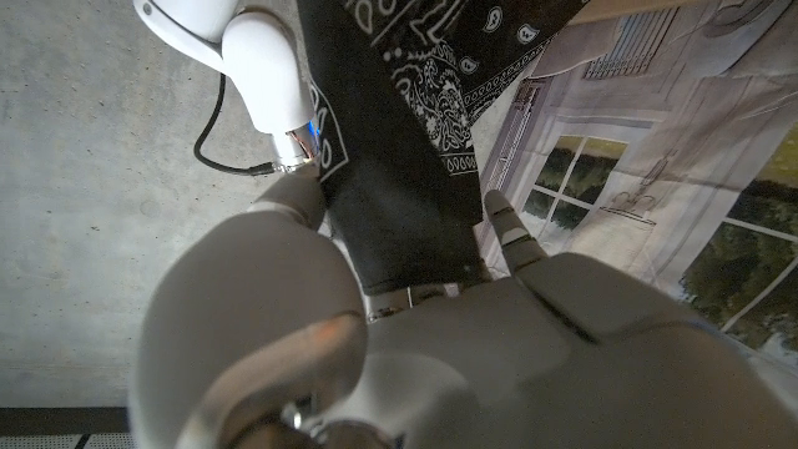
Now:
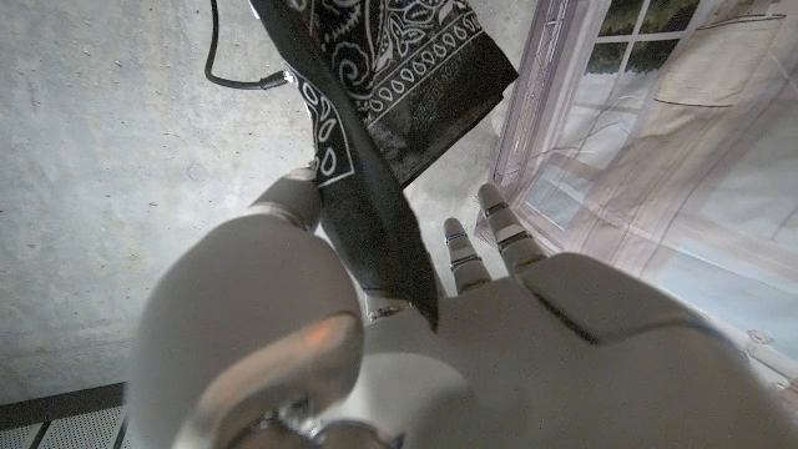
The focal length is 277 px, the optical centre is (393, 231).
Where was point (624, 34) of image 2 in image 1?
[552, 189]
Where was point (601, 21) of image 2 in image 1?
[538, 173]
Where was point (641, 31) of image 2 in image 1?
[564, 192]
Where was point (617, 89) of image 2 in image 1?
[544, 234]
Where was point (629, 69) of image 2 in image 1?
[553, 219]
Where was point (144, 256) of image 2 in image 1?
[67, 276]
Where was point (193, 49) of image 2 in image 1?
[177, 106]
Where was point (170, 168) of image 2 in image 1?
[123, 200]
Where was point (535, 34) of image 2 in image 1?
[490, 163]
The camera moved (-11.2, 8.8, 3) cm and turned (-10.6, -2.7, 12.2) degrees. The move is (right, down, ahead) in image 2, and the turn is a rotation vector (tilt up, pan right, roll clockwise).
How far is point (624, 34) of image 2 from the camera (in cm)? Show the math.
In image 1: (552, 189)
Lens distortion: small, but non-square pixels can throw off triangulation
Estimated depth ≈ 57.5 cm
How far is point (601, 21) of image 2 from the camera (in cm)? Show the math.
In image 1: (538, 173)
Lens distortion: small, but non-square pixels can throw off triangulation
Estimated depth ≈ 61.3 cm
